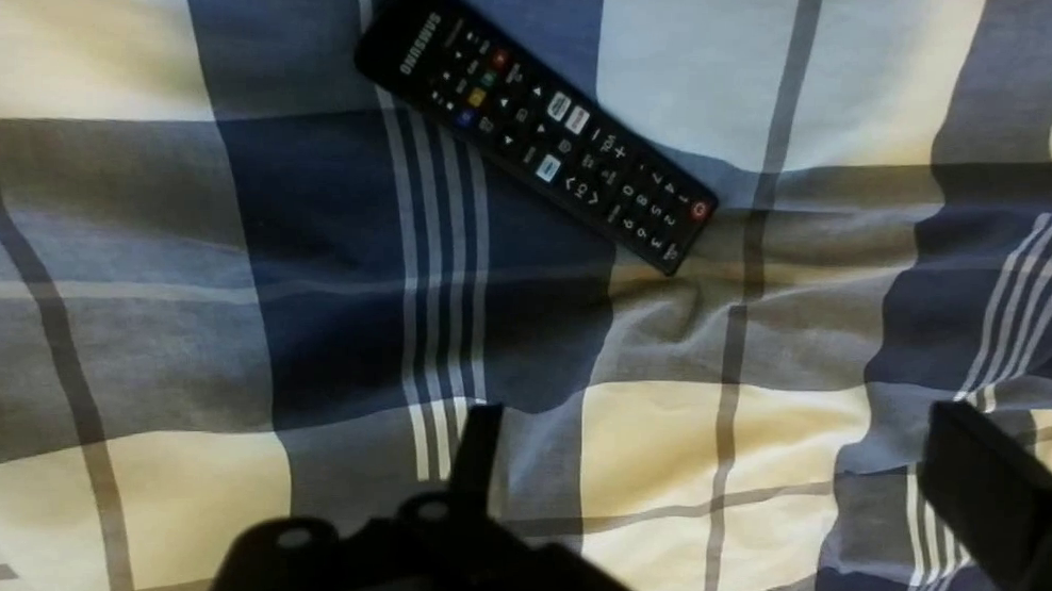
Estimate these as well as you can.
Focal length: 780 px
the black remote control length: 0.16 meters.
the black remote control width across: 0.04 meters.
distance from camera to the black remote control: 0.29 meters.
